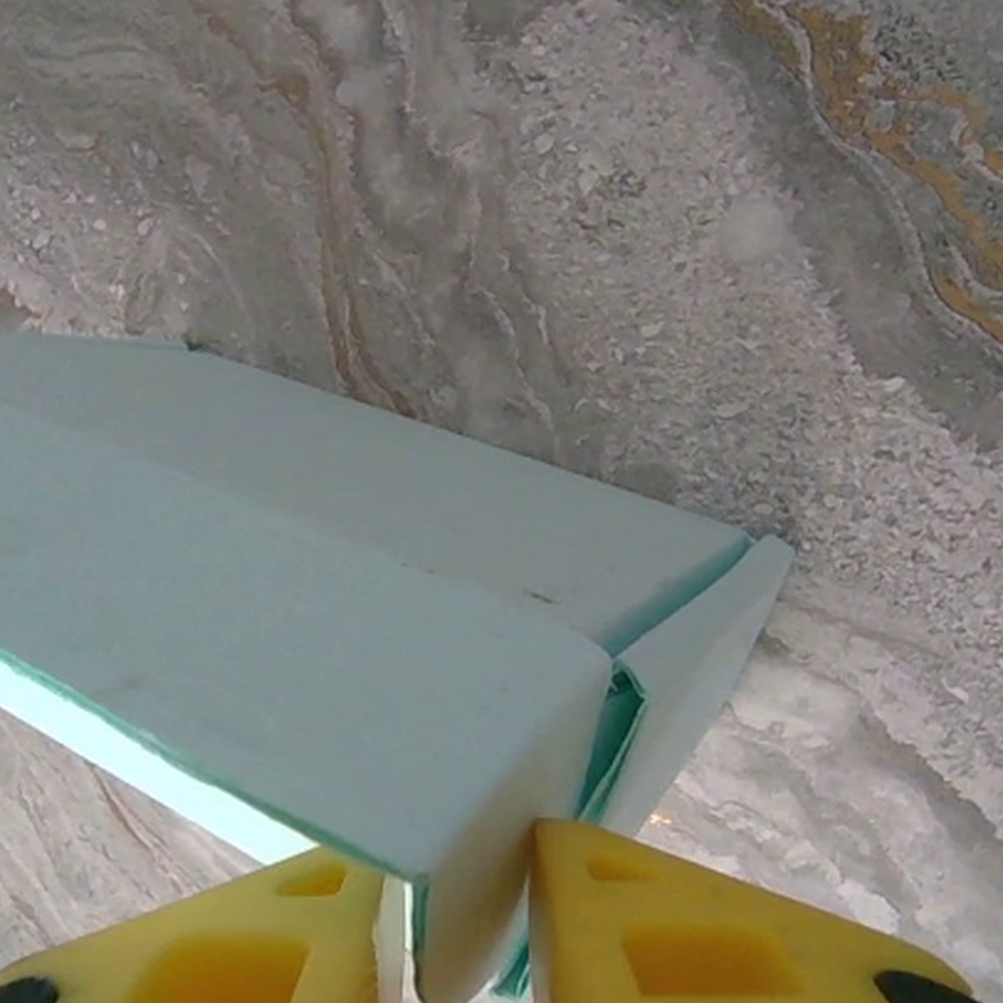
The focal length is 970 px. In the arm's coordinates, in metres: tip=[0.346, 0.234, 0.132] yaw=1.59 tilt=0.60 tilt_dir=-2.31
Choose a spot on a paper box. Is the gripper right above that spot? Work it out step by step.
Paper box: at (156, 584)
Where the gripper would land: (463, 872)
Error right in the picture ~ -0.027 m
Error up in the picture ~ 0.029 m
Picture right, in the arm's axes = (cos(yaw), sin(yaw)) = (cos(1.59), sin(1.59)) = (-0.019, 1.000)
Picture up, in the arm's axes = (-sin(yaw), cos(yaw)) = (-1.000, -0.019)
Move = error right * picture right + error up * picture up = -0.027 * (-0.019, 1.000) + 0.029 * (-1.000, -0.019) = (-0.028, -0.028) m
Target = tip + move = (0.346, 0.234) + (-0.028, -0.028) = (0.318, 0.206) m
Distance to move = sqrt((-0.028)**2 + (-0.028)**2) = 0.040 m
Lined up (within 0.02 m)? 0.040 >= 0.02, so no
